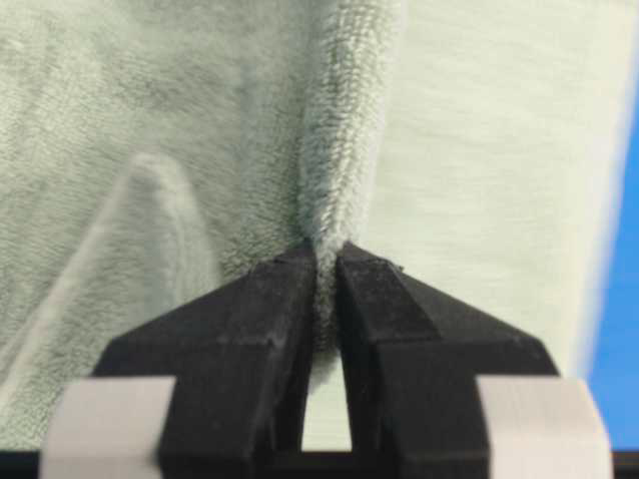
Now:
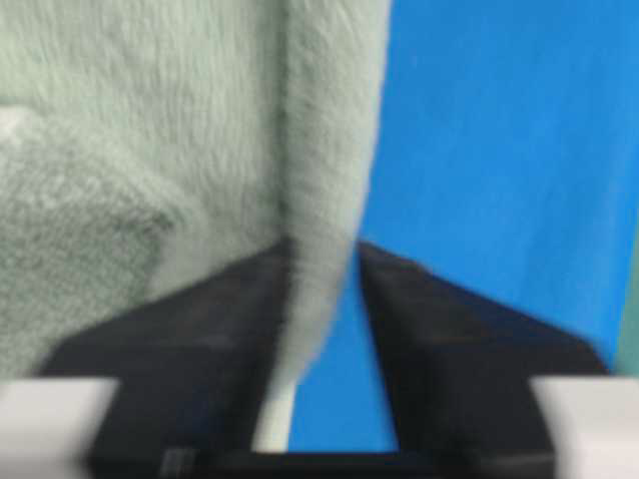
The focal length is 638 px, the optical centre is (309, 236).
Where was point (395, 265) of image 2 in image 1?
on the gripper
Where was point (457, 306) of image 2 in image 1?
on the gripper
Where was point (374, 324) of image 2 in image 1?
on the gripper
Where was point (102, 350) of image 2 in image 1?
on the gripper
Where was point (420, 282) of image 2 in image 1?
on the gripper
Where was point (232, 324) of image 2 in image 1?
on the gripper
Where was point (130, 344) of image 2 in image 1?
on the gripper
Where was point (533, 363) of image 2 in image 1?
on the gripper
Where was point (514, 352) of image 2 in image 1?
on the gripper
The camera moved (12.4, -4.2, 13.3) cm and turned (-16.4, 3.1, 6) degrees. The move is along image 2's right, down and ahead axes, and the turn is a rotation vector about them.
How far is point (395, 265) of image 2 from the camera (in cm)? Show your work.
Same point in image 1: it moves with the camera, so can't triangulate
Depth ≈ 13.9 cm
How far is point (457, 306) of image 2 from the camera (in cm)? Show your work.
Same point in image 1: it moves with the camera, so can't triangulate
Depth ≈ 11.1 cm
